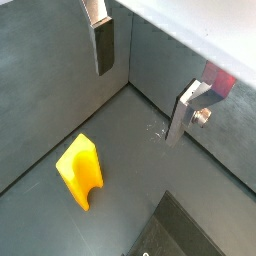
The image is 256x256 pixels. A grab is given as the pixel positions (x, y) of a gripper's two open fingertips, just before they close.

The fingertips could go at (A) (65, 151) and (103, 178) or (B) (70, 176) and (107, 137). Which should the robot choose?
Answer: A

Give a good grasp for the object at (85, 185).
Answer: [[57, 194], [102, 149]]

